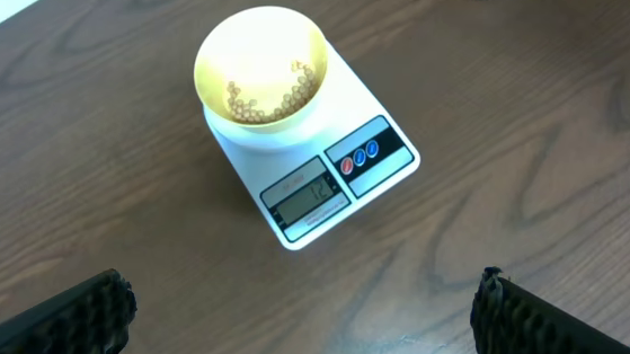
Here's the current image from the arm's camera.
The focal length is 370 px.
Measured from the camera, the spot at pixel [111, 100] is 414 mm away.
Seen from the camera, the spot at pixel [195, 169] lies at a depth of 378 mm.
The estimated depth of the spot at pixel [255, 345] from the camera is 321 mm.
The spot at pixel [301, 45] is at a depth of 343 mm.
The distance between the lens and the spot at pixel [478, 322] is 99 mm.
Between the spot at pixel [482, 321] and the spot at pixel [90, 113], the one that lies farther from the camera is the spot at pixel [90, 113].
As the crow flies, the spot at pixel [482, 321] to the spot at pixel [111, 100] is 442 mm.
